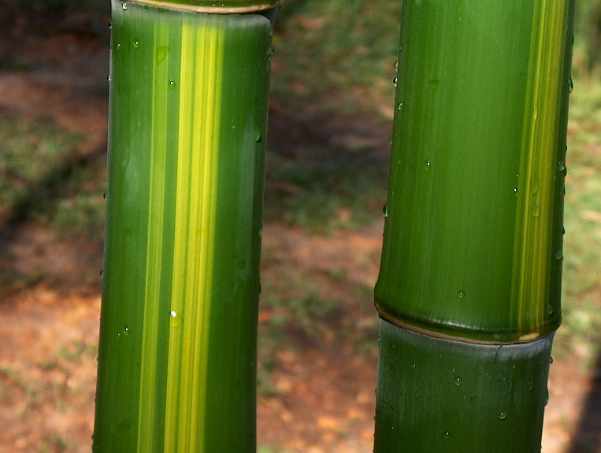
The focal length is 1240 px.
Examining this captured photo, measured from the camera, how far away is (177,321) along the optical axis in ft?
2.89

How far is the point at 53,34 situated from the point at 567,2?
316 centimetres

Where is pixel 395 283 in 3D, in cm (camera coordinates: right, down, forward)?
(7, 4, 86)

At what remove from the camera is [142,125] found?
85 centimetres

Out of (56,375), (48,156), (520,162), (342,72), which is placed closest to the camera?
(520,162)

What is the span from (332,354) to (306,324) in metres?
0.10

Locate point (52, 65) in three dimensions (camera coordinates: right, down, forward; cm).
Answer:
(-71, -46, 359)

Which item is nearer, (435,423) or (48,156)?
(435,423)

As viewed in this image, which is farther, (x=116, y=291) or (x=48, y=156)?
(x=48, y=156)

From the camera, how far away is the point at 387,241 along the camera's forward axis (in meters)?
0.86

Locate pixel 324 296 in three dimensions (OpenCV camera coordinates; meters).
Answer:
(0.05, 0.15, 2.70)

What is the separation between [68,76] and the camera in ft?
11.6

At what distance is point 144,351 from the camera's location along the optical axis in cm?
90

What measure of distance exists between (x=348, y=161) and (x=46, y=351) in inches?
44.5

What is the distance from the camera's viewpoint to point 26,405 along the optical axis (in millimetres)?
2281

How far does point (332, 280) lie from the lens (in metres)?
2.76

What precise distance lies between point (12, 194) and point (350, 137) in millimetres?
972

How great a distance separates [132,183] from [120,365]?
0.14 meters

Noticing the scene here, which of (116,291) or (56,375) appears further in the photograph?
(56,375)

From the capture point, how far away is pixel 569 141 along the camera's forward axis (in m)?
3.41

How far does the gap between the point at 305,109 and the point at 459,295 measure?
9.05 feet

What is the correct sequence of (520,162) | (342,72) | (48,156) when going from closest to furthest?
(520,162), (48,156), (342,72)

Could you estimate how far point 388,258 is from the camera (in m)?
0.86
